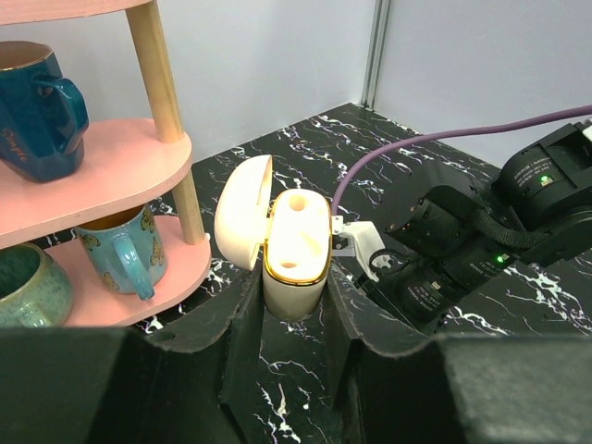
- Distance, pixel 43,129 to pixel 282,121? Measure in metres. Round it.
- 0.59 metres.
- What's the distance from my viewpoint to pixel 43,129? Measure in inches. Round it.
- 12 inches.
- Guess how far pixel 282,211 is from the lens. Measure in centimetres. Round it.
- 14 centimetres.
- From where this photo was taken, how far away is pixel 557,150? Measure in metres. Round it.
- 0.26 metres.
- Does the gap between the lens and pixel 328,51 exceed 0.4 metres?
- Yes.
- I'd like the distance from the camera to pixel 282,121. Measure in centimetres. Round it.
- 85 centimetres.
